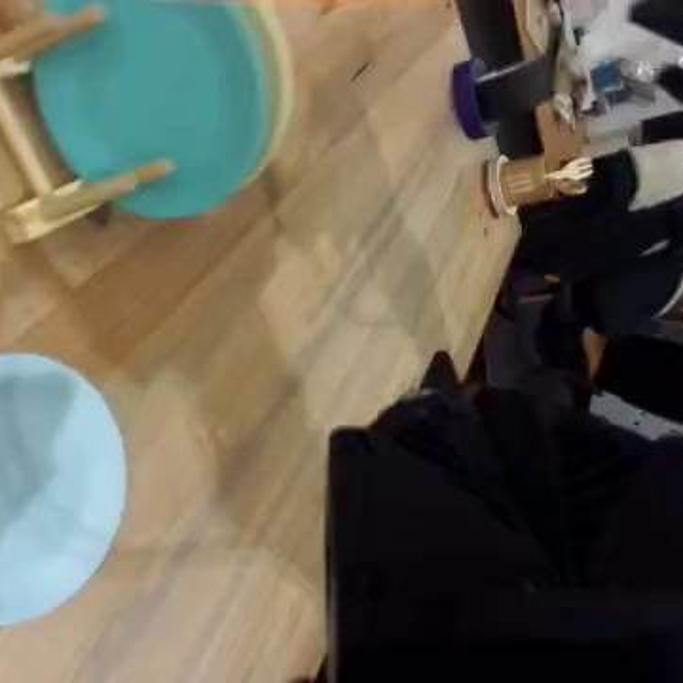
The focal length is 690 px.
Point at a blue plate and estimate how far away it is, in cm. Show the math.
Position in the image: (6, 465)
Edges: (3, 353), (3, 625)
Size in pixels = 625 - 353 = 272 px
Actual size ~ 11.3 cm
Distance from the camera = focal length * actual size / size in pixels = 690 * 11.3 / 272 = 28.7 cm
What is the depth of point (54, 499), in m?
0.32
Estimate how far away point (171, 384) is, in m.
0.39
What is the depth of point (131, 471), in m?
0.36
